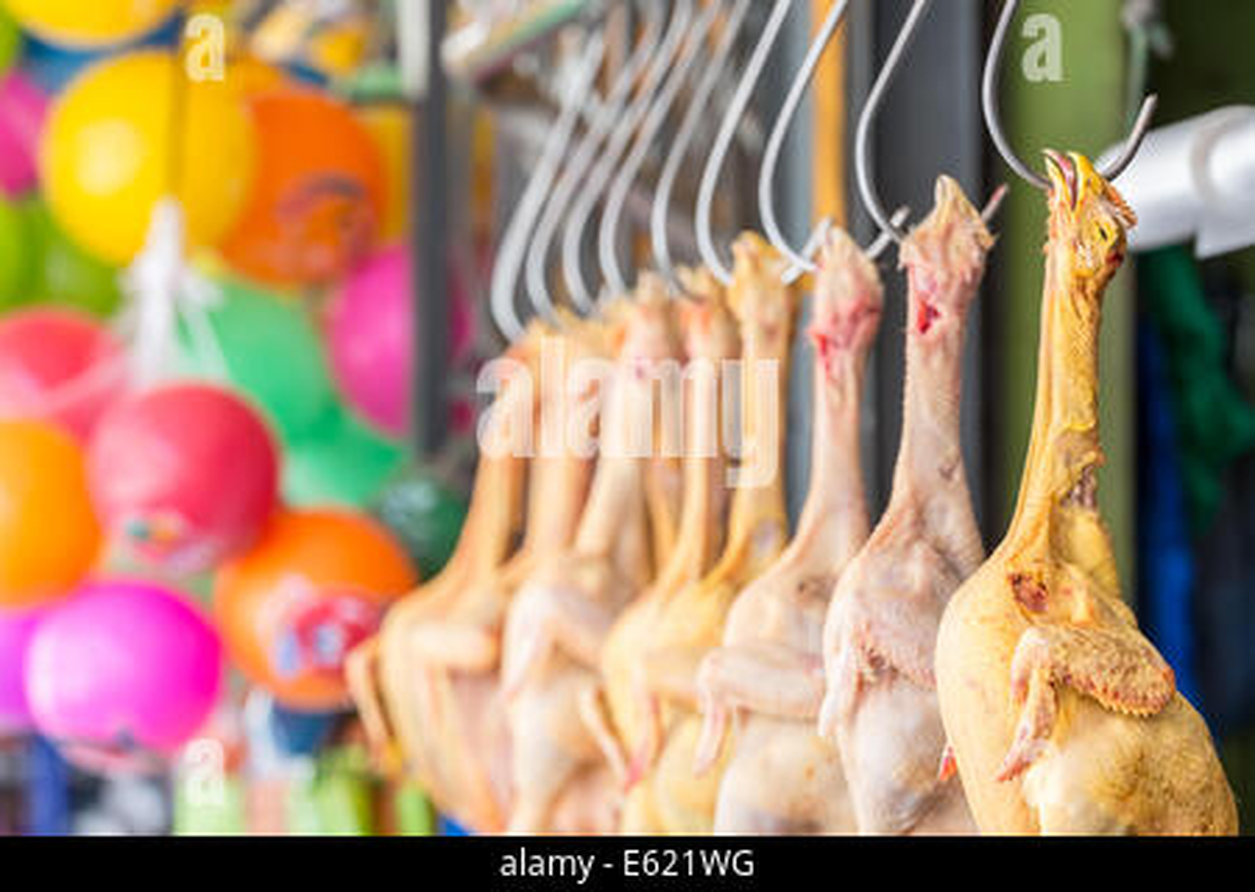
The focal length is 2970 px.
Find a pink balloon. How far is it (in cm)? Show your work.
Position in the image: (124, 667)
Edge pixels: (26, 673), (221, 662)
Span in the image = √((221 - 26)² + (673 - 662)²) = 195 px
True span ≈ 19.1 cm
Depth = focal length × true span / span in the image = 2970 × 19.1 / 195 = 290.9 cm
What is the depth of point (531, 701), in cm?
229.7
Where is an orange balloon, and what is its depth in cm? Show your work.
Position in the image: (308, 603)
Edge pixels: (255, 681), (366, 519)
Span in the image = √((366 - 255)² + (681 - 519)²) = 196 px
True span ≈ 19.1 cm
Depth = focal length × true span / span in the image = 2970 × 19.1 / 196 = 289.4 cm
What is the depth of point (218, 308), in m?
3.173
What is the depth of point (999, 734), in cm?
180.7
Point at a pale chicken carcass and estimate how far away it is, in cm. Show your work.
Position in the image: (1061, 600)
Edge pixels: (1055, 154), (1077, 834)
Span in the image = √((1077 - 1055)² + (834 - 154)²) = 680 px
True span ≈ 41.4 cm
Depth = focal length × true span / span in the image = 2970 × 41.4 / 680 = 180.8 cm
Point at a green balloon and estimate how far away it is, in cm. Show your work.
Position in the image: (266, 358)
Edge pixels: (216, 308), (330, 422)
Span in the image = √((330 - 216)² + (422 - 308)²) = 161 px
True span ≈ 17.5 cm
Depth = focal length × true span / span in the image = 2970 × 17.5 / 161 = 322.8 cm
